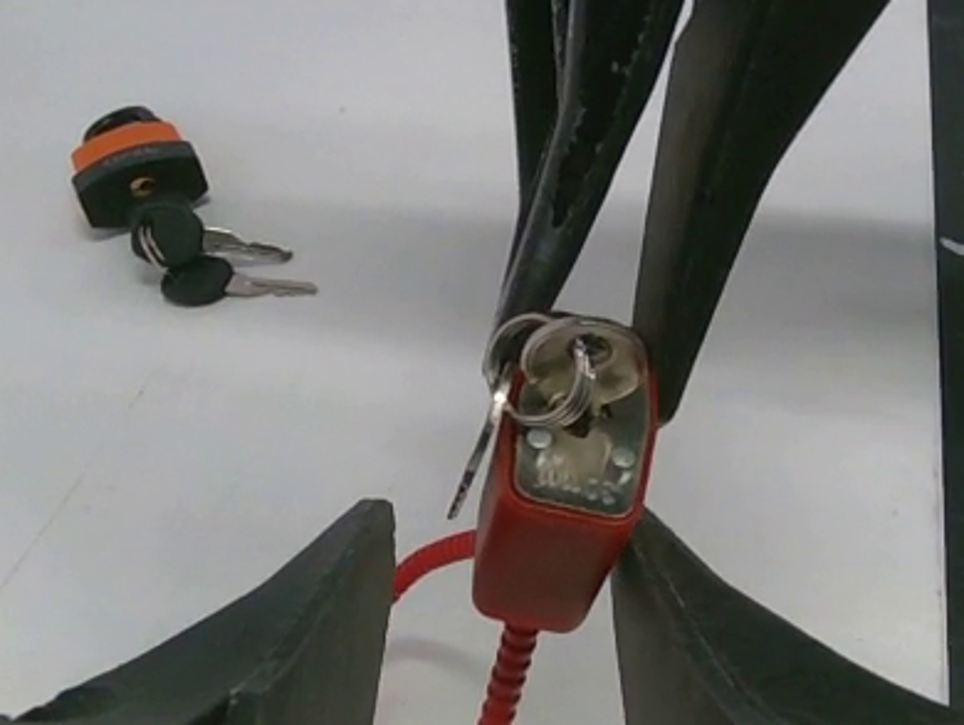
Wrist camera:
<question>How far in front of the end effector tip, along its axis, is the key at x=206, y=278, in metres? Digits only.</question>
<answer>0.162</answer>
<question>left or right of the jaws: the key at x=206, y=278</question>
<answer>left</answer>
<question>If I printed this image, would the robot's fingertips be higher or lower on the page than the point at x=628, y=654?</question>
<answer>higher</answer>
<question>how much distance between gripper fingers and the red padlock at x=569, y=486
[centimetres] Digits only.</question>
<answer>3.8</answer>
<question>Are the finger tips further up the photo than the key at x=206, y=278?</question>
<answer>no</answer>
